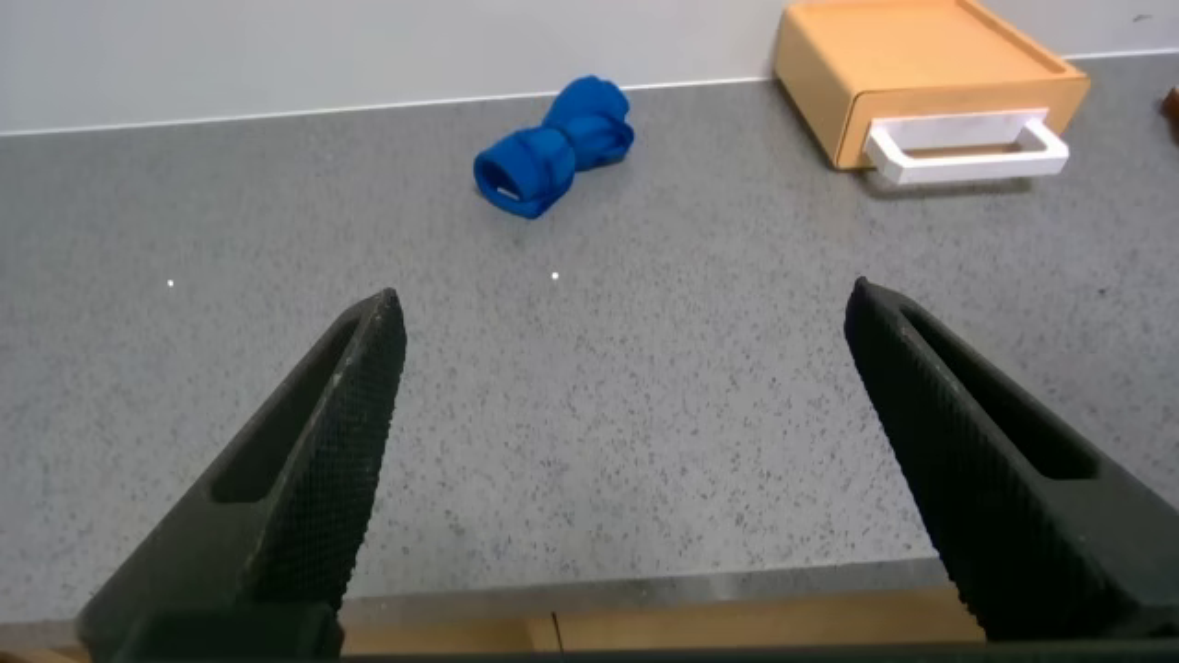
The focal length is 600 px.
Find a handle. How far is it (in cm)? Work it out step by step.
Pixel: (1004, 127)
Endpoints: (868, 153), (1060, 141)
Apparent size = sqrt((1060 - 868)**2 + (153 - 141)**2) = 192 px
True size ~ 14.0 cm
Distance = focal length * true size / apparent size = 600 * 14.0 / 192 = 43.8 cm
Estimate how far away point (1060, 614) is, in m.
0.066
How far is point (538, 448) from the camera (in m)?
0.307
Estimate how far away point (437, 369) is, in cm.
34.9
